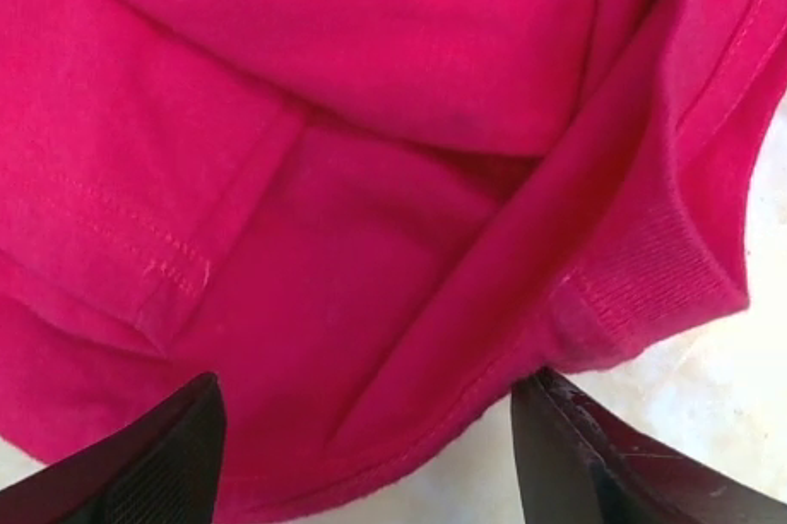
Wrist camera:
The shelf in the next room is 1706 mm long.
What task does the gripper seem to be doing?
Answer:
It seems to be handling or folding a piece of clothing.
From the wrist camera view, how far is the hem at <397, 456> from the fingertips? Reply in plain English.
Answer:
Distance from the claw tips to the hem at <397, 456> is estimated at 14 mm.
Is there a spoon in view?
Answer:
No, there isn't.
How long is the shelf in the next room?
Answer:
1706 mm
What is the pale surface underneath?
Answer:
The pinkish-red garment
